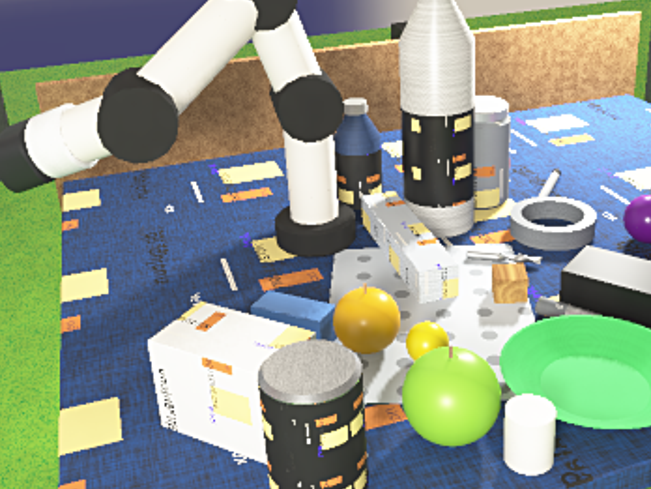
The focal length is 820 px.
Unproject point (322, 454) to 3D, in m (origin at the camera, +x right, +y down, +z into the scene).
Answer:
(0.000, 0.143, 0.577)

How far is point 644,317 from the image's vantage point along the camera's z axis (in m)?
0.776

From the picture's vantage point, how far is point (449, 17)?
35.16 inches

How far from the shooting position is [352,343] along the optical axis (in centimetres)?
76.3

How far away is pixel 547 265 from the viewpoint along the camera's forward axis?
916 mm

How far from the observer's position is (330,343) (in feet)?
2.003

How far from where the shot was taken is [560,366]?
29.06 inches

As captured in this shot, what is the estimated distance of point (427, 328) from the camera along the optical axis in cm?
74.4

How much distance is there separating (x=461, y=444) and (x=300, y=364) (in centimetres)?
15.2

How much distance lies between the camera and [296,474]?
0.587 metres

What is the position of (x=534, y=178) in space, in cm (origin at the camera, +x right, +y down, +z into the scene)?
(29.5, -9.2, 113.7)

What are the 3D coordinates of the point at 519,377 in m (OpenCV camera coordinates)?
(0.169, 0.114, 0.710)

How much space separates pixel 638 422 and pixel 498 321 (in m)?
0.199

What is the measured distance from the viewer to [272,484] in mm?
614
